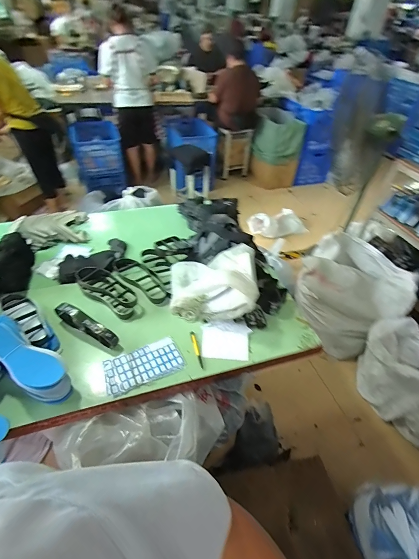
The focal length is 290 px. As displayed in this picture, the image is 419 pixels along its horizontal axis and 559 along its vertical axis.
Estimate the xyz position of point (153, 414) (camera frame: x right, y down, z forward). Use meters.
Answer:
(-0.163, 0.397, 0.835)

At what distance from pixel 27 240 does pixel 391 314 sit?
1852 mm

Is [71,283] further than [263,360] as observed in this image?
Yes

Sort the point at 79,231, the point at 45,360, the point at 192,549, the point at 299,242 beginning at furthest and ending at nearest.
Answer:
the point at 299,242, the point at 79,231, the point at 45,360, the point at 192,549

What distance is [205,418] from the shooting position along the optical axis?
843mm

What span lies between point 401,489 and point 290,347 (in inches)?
29.87

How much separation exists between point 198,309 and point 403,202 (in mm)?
1308

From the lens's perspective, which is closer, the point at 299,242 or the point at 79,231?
the point at 79,231

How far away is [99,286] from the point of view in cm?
112.2

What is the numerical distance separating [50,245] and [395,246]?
1.990 meters

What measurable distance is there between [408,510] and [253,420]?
2.107 ft

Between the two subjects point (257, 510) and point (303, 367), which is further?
point (303, 367)

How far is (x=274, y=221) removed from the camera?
2.638m

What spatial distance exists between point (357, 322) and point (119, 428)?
4.463 feet

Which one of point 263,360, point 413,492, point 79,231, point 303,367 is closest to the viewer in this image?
point 263,360

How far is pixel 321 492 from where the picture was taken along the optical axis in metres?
1.217

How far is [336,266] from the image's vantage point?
1759 mm

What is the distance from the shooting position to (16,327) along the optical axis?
0.862 m

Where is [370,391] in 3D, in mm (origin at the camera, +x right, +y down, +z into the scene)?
(883, 616, 1543)

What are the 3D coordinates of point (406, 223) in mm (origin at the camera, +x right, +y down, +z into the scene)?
(1082, -304, 1557)

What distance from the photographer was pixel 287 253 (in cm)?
254.4

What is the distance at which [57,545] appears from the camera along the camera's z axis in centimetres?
13.0

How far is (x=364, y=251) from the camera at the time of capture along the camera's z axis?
5.652 ft
